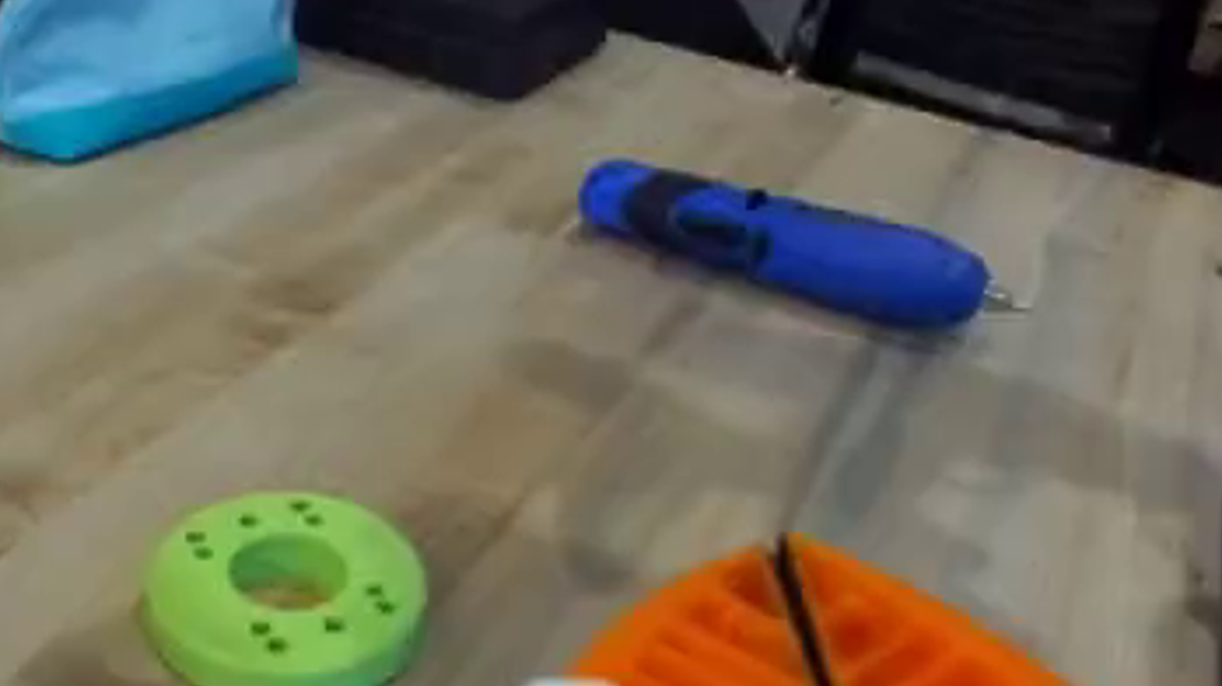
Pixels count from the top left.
How long is the screwdriver at pixel x=782, y=239 from one end to the other?
(A) 186 centimetres
(B) 89 centimetres
(C) 43 centimetres
(D) 20 centimetres
Answer: (D) 20 centimetres
gripper aperture needed for the screwdriver at pixel x=782, y=239?
(A) 3 centimetres
(B) 5 centimetres
Answer: (B) 5 centimetres
If I'm looking through this camera, how far away is the screwdriver at pixel x=782, y=239?
(A) 62 centimetres
(B) 182 centimetres
(C) 106 centimetres
Answer: (A) 62 centimetres
